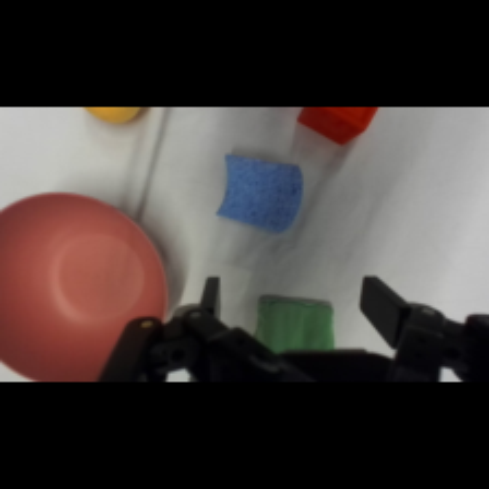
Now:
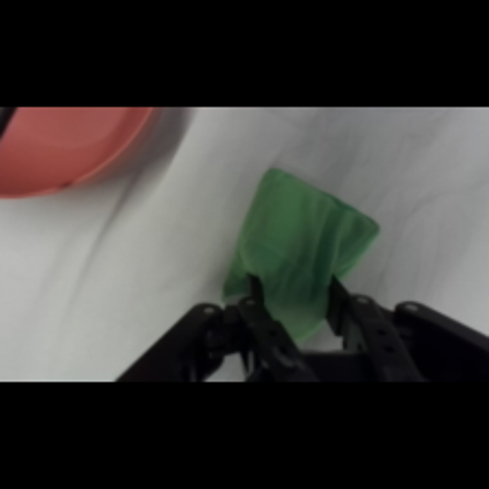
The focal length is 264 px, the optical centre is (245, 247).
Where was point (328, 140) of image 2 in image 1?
[278, 276]
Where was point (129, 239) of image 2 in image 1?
hidden
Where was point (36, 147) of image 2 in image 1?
[95, 323]
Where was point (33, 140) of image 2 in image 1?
[93, 319]
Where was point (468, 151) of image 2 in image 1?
[375, 261]
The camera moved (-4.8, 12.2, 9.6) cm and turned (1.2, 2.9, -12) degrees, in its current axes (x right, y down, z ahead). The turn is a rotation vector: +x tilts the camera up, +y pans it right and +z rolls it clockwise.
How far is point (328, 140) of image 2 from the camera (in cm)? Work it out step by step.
Match in image 1: (278, 276)
Lens distortion: small
Corrected for the turn = (278, 276) rotated by (-1.2, -2.9, 12) degrees = (257, 286)
Parallax in y = 286 - 140 = 146 px
Pixels from centre = 286 - 247 = 39 px
Depth = (focal length * move down - pixels from centre * move ahead) / parallax = (264 * 12.2 - 39 * 9.6) / 146 = (3220.8 - 374.4) / 146 = 2846.4 / 146 = 19.5 cm
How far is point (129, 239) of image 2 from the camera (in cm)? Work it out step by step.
Match in image 1: hidden, so can't triangulate
Estimated depth ~ 19.7 cm
